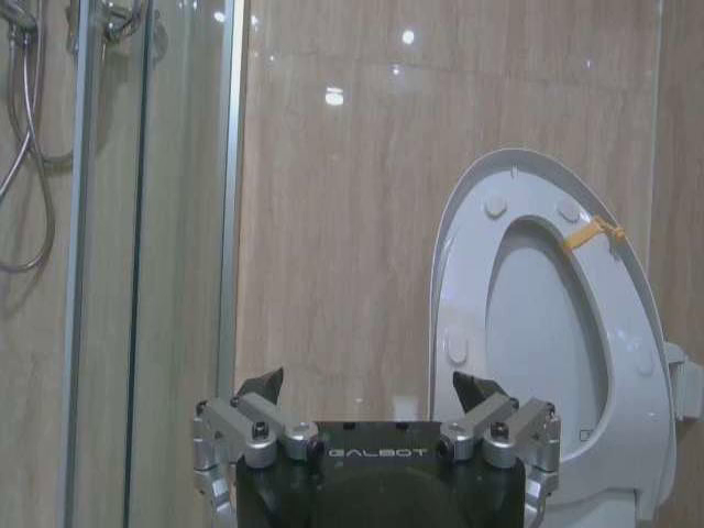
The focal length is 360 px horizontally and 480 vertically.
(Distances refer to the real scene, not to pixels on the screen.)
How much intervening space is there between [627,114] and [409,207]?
24.01 inches

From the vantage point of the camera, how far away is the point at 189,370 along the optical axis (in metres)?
0.70

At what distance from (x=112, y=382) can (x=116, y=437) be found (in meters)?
0.06

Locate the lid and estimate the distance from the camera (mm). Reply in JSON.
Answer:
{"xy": [463, 264], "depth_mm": 596}

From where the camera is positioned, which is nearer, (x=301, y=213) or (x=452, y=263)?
(x=452, y=263)

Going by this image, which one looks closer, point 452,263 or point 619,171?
point 452,263

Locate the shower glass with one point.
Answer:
(144, 219)

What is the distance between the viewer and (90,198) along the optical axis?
410mm

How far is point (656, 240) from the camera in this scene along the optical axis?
3.004 feet

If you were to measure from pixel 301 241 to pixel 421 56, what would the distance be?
1.496ft

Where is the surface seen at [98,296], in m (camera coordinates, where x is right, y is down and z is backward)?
(-0.290, 0.023, -0.409)

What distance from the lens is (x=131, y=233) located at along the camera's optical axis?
0.45 m

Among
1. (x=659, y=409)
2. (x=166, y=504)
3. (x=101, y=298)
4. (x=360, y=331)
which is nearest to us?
(x=101, y=298)

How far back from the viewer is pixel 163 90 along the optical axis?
1.745 feet

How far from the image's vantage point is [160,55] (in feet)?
1.69

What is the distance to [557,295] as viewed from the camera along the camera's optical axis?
0.64 metres

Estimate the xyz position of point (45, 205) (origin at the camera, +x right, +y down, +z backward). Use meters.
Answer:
(-0.732, -0.115, -0.857)

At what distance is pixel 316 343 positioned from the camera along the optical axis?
840 millimetres

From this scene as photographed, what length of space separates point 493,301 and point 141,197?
553 mm

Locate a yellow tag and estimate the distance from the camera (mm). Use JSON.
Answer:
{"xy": [592, 233], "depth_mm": 616}
